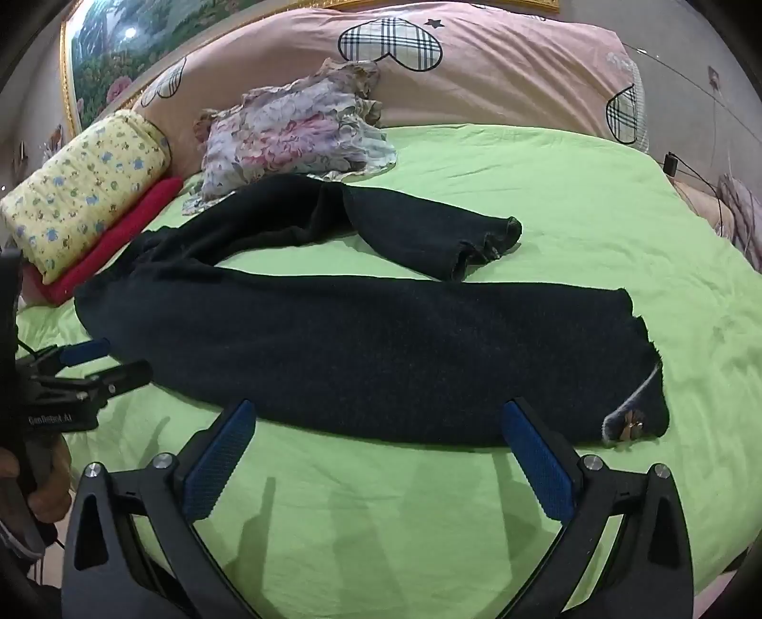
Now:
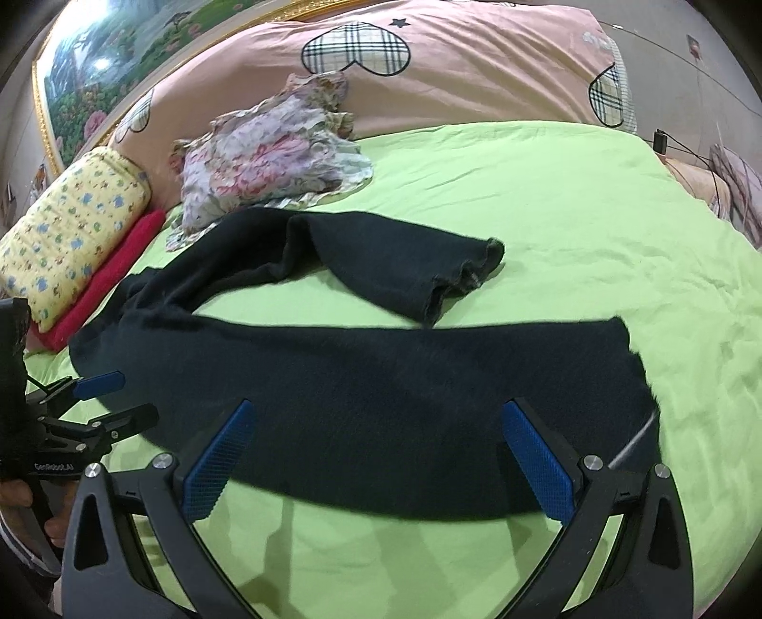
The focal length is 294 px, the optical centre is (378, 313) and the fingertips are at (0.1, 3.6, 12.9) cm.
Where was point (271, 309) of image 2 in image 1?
[295, 264]
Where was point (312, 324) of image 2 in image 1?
[342, 273]
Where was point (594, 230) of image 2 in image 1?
[602, 227]
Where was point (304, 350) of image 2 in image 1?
[333, 296]
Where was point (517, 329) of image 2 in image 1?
[535, 288]
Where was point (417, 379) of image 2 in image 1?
[447, 322]
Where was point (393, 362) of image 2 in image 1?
[425, 306]
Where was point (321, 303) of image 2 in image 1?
[348, 261]
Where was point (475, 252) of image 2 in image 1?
[495, 228]
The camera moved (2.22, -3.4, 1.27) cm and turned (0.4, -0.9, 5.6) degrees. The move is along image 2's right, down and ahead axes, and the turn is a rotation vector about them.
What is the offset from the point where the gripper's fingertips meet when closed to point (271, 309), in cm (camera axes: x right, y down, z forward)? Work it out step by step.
In image 1: (295, 264)
Lens distortion: small
Without the rotation = (295, 264) rotated by (-0.4, 0.9, -5.6) degrees = (296, 274)
Parallax in y = 274 - 309 = -35 px
Pixels from centre = 274 - 313 = -39 px
Depth = (focal length · move down - pixels from centre · move ahead) / parallax = (294 · (-3.4) - (-39) · 1.27) / (-35) = (-999.6 - (-49.53)) / (-35) = -950.07 / (-35) = 27.1 cm
Right of the camera ≈ -10.3 cm
Down from the camera ≈ -0.4 cm
Offset = (right, down, depth) - fingertips = (-10.3, -0.4, 27.1) - (0.1, 3.6, 12.9) = (-10.4, -4.0, 14.2) cm
Is that point where the fingertips would close? no
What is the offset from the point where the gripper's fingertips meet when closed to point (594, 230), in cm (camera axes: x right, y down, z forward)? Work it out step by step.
In image 1: (602, 227)
Lens distortion: too large to triangulate
Depth ≈ 22.8 cm
Right of the camera ≈ 21.8 cm
Down from the camera ≈ -8.4 cm
Offset = (right, down, depth) - fingertips = (21.8, -8.4, 22.8) - (0.1, 3.6, 12.9) = (21.7, -12.0, 9.9) cm
Is that point where the fingertips would close? no
